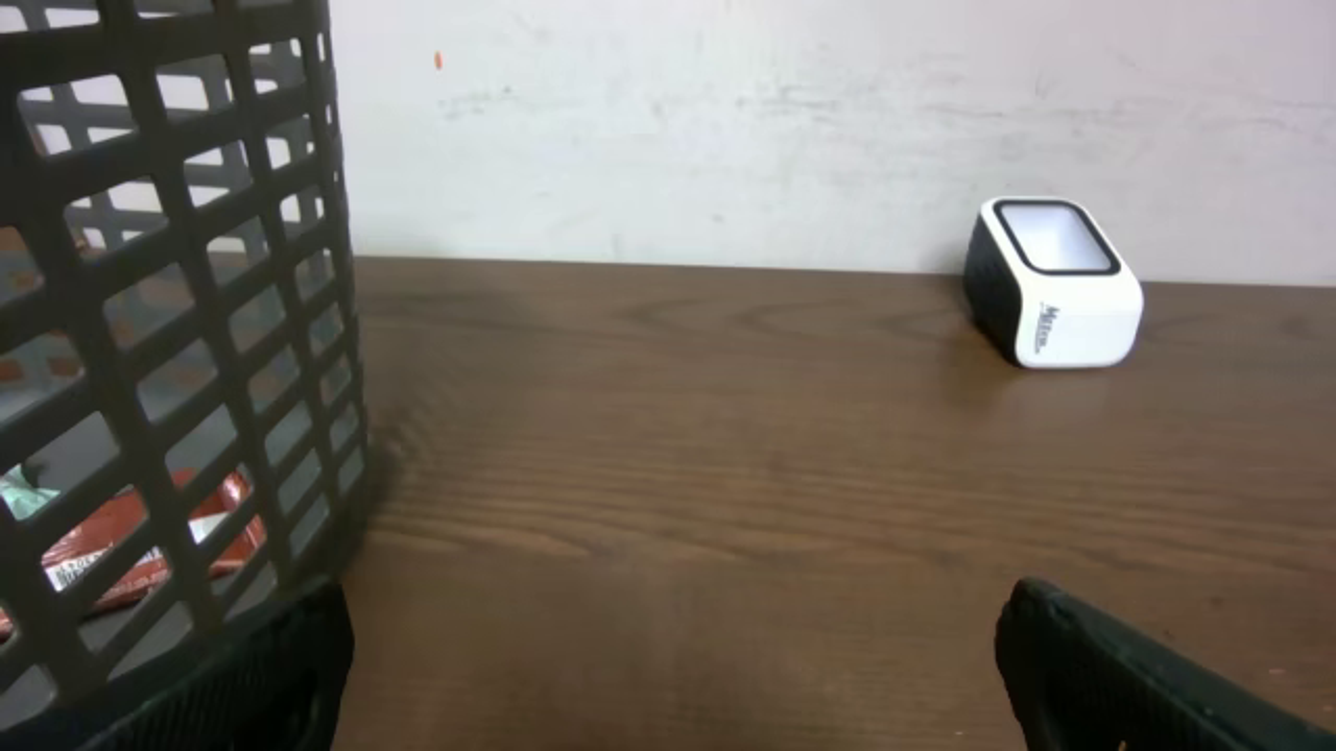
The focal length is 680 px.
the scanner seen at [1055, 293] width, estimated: 12 centimetres.
